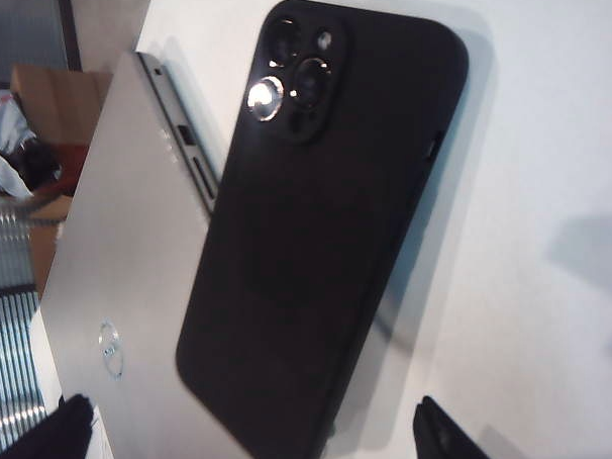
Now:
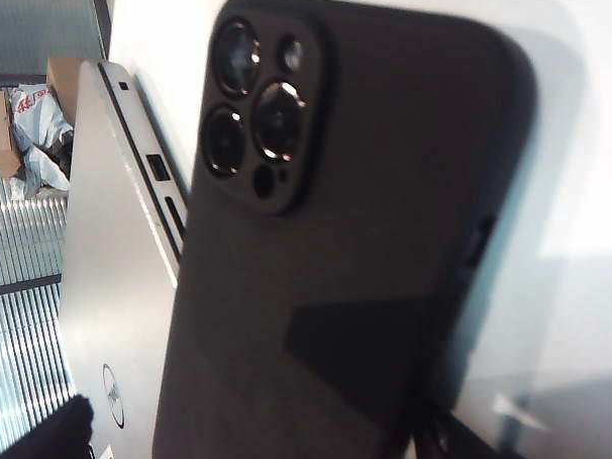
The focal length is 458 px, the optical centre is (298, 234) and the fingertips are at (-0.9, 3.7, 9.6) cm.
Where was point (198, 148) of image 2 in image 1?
[242, 106]
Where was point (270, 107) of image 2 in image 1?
[304, 74]
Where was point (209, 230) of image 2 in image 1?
[249, 162]
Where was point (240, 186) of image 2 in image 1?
[279, 126]
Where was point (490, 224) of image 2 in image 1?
[439, 139]
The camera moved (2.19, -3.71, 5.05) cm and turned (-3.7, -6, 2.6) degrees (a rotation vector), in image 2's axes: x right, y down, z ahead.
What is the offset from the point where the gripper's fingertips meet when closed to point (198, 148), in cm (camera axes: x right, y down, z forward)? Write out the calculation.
Match in image 1: (242, 106)
Lens distortion: small
Corrected for the turn = (242, 106) rotated by (3.7, 6, -2.6) degrees = (283, 76)
Disparity in x = 283 − 198 = 85 px
Pixels from centre = 283 − 298 = -15 px
Depth = (focal length × move right − pixels from centre × move ahead) / disparity = (458 × 2.19 − (-15) × 5.05) / 85 = (1003.02 − (-75.75)) / 85 = 1078.77 / 85 = 12.7 cm
Right of the camera = (x − centre x) × depth / focal length = (198 − 298) × 12.7 / 458 = -2.8 cm
Down from the camera = (y − centre y) × depth / focal length = (148 − 234) × 12.7 / 458 = -2.4 cm
Offset = (right, down, depth) − fingertips = (-2.8, -2.4, 12.7) − (-0.9, 3.7, 9.6) = (-1.9, -6.1, 3.1) cm
Between the fingers? no
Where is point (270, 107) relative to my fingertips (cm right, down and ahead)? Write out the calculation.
Match in image 1: (304, 74)
Lens distortion: small
Corrected for the turn = (304, 74) rotated by (3.7, 6, -2.6) degrees = (345, 38)
Disparity in x = 345 − 270 = 75 px
Pixels from centre = 345 − 298 = 47 px
Depth = (focal length × move right − pixels from centre × move ahead) / disparity = (458 × 2.19 − 47 × 5.05) / 75 = (1003.02 − 237.35) / 75 = 765.67 / 75 = 10.2 cm
Right of the camera = (x − centre x) × depth / focal length = (270 − 298) × 10.2 / 458 = -0.6 cm
Down from the camera = (y − centre y) × depth / focal length = (107 − 234) × 10.2 / 458 = -2.8 cm
Offset = (right, down, depth) − fingertips = (-0.6, -2.8, 10.2) − (-0.9, 3.7, 9.6) = (0.3, -6.5, 0.6) cm
Between the fingers? no
